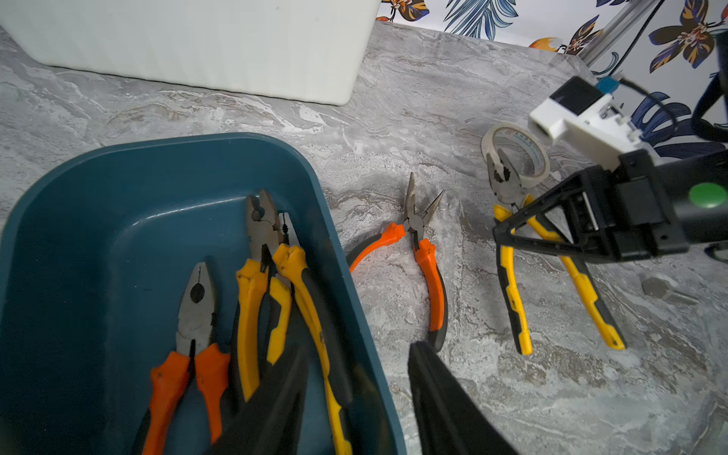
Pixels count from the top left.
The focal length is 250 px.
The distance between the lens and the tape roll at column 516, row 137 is 375 mm.
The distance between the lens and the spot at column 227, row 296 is 196 mm.
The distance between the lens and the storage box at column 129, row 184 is 181 mm.
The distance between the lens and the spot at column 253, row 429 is 61 mm.
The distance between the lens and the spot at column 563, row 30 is 559 mm.
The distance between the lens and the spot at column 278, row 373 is 80 mm.
